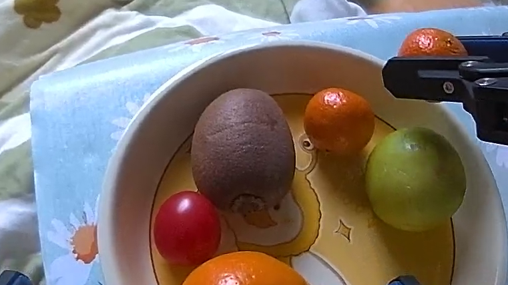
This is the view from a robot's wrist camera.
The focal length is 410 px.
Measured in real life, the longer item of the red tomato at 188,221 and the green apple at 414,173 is the green apple.
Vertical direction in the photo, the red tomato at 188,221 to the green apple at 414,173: up.
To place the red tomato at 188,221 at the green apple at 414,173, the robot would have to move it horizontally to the right in the image.
